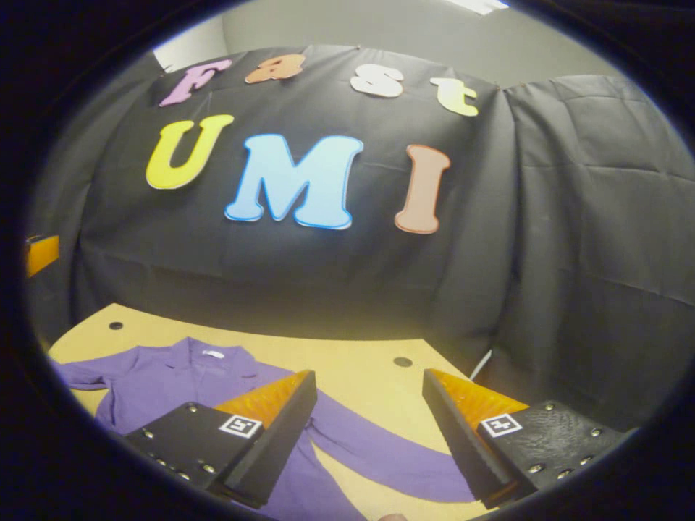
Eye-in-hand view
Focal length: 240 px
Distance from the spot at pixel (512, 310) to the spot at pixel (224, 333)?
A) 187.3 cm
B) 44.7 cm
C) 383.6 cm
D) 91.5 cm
D) 91.5 cm
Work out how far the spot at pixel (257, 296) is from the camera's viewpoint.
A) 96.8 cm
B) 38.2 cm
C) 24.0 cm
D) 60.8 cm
D) 60.8 cm
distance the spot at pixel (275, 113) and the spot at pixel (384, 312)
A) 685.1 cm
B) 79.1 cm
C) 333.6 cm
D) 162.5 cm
B) 79.1 cm
